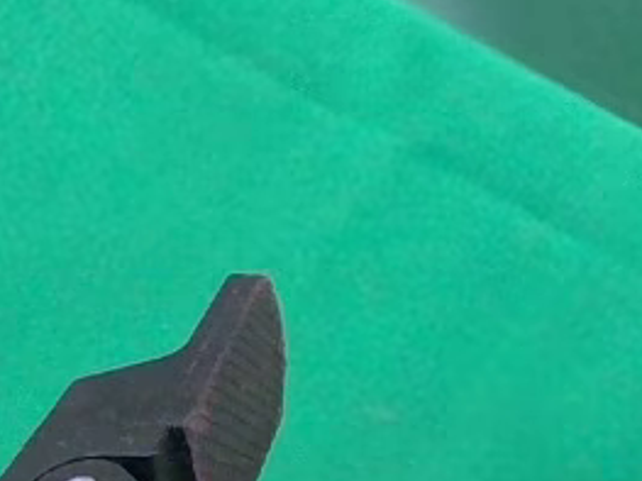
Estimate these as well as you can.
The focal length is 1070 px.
[request] depth check: the spot at pixel (338, 396) beyond the spot at pixel (96, 13)? Reply YES or NO.
[reply] NO
[request] Are the camera and the spot at pixel (609, 20) less than 0.2 m apart? Reply YES or NO.
[reply] NO
[request] How far back from the lens is the spot at pixel (13, 238)? Roughly is fine. Use a full sentence.
[reply] The z-distance from the camera to the spot at pixel (13, 238) is 0.61 m.
[request] Compute the depth of the spot at pixel (342, 28) in camera coordinates. Roughly is fine. Use a full sentence.
[reply] From where the picture was taken, the spot at pixel (342, 28) is about 0.62 m away.
[request] Give the depth of the spot at pixel (479, 25) relative to the camera. Roughly is fine. Use a full sentence.
[reply] The photo places the spot at pixel (479, 25) at a depth of 0.60 m.
[request] dist the spot at pixel (196, 179) to the spot at pixel (13, 238)? Roughly is fine. Use a full sentence.
[reply] Measured in 3D, the distance from the spot at pixel (196, 179) to the spot at pixel (13, 238) is 0.10 m.
[request] What depth would a depth sensor at the camera report for the spot at pixel (196, 179)? Roughly is fine. Use a full sentence.
[reply] Along the camera's viewing axis, the spot at pixel (196, 179) is 0.60 m out.
[request] how far away is the spot at pixel (338, 396) from the spot at pixel (342, 28)
Roughly is fine. Use a full sentence.
[reply] The spot at pixel (342, 28) and the spot at pixel (338, 396) are 0.22 m apart.
